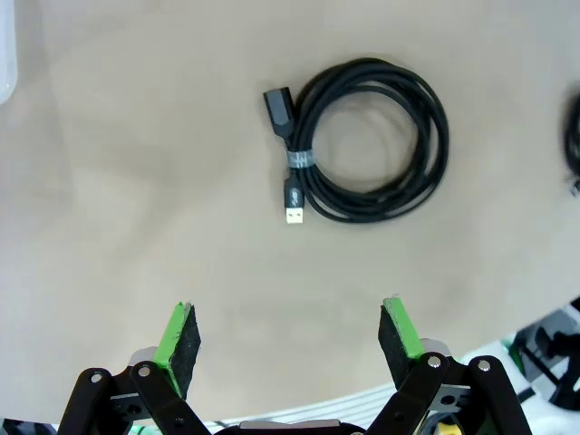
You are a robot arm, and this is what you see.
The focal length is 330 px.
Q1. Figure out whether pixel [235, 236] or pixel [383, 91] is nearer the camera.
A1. pixel [383, 91]

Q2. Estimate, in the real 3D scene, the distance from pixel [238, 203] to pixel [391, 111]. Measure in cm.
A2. 13.7 centimeters

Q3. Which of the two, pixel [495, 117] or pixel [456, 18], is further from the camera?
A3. pixel [495, 117]

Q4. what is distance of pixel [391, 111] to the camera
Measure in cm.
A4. 23.6 centimeters

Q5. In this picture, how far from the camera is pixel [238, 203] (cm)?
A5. 23.7 centimeters

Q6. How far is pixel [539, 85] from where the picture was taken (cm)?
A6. 25.7 centimeters

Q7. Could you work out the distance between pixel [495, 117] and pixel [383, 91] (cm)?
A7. 13.6 centimeters

